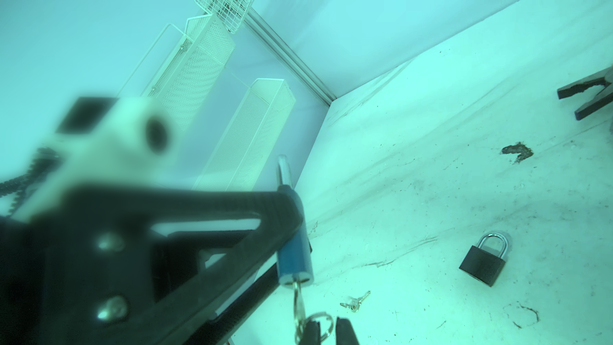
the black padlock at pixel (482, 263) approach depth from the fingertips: 4.7 in.
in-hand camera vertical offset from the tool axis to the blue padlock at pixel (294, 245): Up 1.2 in.
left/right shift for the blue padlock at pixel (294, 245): Left 0.4 in.
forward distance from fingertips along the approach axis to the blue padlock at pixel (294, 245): 0.5 in.
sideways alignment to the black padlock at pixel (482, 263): Right 6.5 in.
